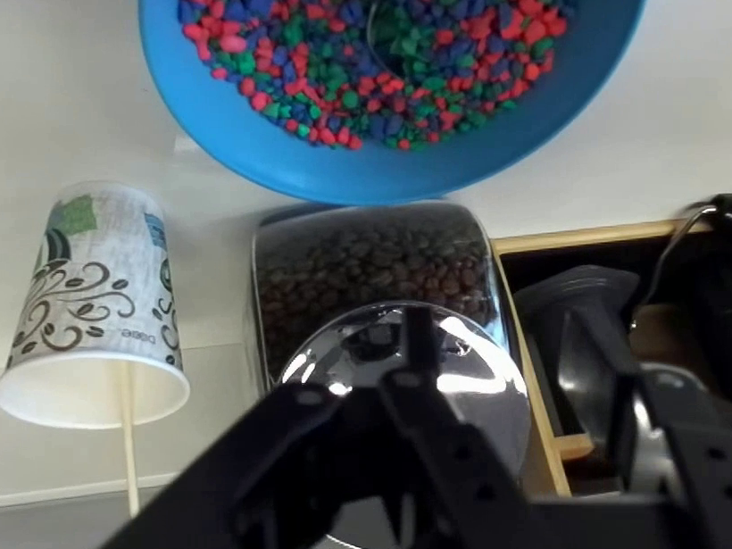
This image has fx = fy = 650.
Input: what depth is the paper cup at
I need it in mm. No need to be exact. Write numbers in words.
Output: Three hundred twenty millimetres.
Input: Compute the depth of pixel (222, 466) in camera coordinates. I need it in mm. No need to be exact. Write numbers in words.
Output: Ninety-nine millimetres.
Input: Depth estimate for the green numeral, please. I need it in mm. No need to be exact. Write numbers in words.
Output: Not in this picture.
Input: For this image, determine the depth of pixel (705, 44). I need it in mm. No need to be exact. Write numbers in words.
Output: Three hundred thirty-six millimetres.
